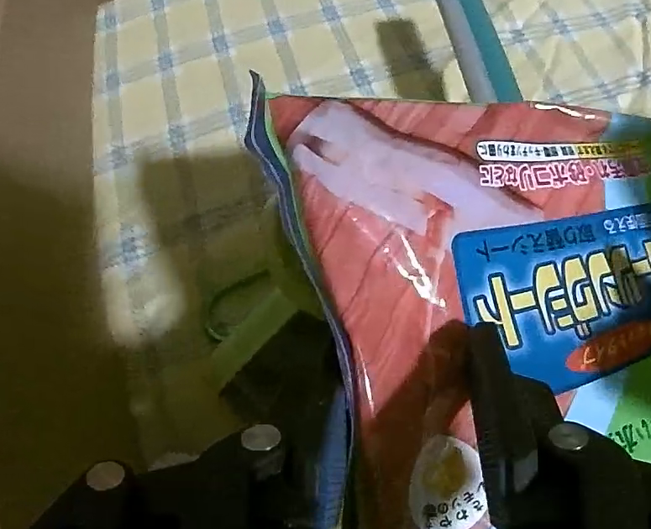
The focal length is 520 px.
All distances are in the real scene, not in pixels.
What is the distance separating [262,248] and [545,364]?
115 millimetres

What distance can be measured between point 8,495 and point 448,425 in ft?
0.334

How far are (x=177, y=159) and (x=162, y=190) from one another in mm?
15

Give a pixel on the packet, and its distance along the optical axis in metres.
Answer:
(417, 304), 0.118 metres

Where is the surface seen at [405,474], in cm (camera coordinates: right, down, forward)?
(1.6, 4.7, 10.9)

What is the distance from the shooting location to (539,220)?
0.448 feet

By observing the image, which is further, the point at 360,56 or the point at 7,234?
the point at 360,56

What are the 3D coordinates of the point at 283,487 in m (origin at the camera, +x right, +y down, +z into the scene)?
(-0.008, 0.036, 0.079)

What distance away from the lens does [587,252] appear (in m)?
0.138

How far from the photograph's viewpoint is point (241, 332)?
0.542 feet

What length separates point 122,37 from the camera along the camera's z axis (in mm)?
246

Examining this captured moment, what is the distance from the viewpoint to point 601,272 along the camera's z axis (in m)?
0.136

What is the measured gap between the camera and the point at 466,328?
0.122m

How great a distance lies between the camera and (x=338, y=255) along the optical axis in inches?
4.51

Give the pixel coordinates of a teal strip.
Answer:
(475, 44)

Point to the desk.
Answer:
[333, 18]

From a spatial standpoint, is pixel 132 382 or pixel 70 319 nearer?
pixel 70 319

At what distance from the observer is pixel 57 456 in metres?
0.118

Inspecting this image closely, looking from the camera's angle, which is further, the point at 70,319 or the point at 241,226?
the point at 241,226

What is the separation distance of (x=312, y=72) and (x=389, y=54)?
0.038m
